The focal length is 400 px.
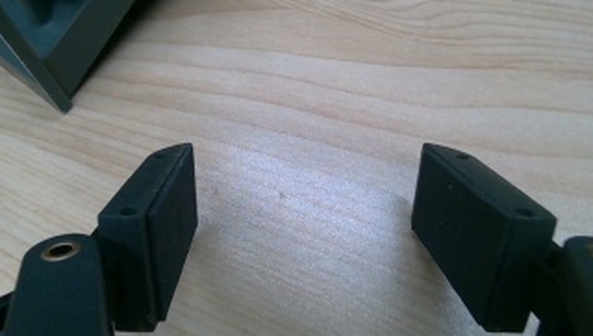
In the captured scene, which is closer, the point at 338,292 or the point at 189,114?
the point at 338,292

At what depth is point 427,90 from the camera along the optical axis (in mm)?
132

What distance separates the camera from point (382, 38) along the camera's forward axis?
5.62 inches

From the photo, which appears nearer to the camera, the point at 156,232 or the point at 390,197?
the point at 156,232

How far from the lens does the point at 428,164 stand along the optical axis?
3.52 inches

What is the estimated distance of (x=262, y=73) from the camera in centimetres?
13.5

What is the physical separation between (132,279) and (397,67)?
0.106 metres

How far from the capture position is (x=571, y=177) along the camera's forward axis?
0.117 meters

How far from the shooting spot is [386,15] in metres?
0.148

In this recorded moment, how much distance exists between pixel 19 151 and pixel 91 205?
34 mm

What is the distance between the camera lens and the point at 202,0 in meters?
0.153

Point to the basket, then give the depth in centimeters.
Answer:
(56, 0), 12.2 centimeters

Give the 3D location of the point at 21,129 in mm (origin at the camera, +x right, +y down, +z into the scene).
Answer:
(-90, -13, 126)

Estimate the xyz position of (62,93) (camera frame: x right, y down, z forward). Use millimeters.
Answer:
(-75, -24, 123)

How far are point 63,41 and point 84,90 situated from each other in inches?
0.78

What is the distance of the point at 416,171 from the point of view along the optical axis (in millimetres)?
118

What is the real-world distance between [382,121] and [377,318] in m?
0.058

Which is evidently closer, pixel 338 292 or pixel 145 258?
pixel 145 258
